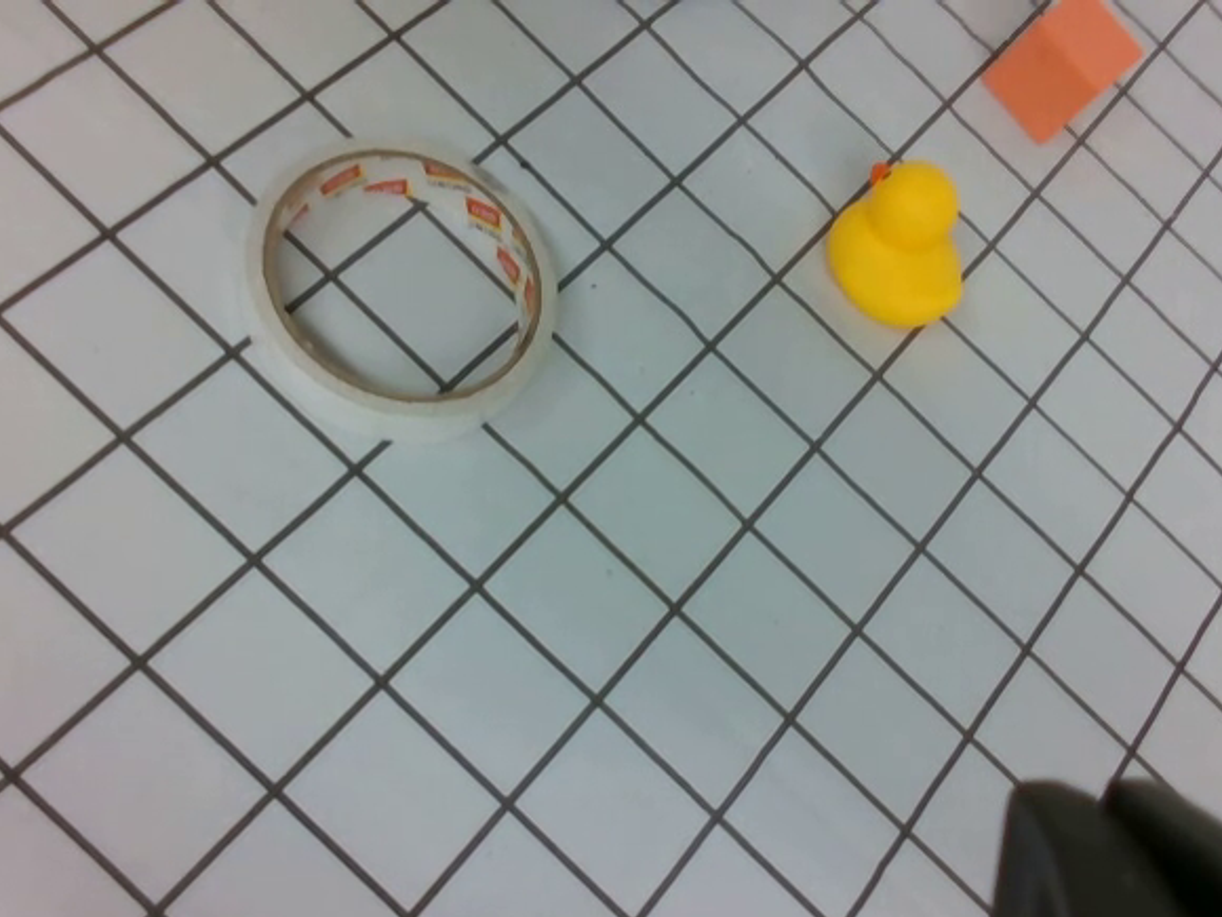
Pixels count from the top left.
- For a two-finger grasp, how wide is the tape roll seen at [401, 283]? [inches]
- 3.6 inches
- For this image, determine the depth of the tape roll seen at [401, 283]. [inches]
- 15.2 inches
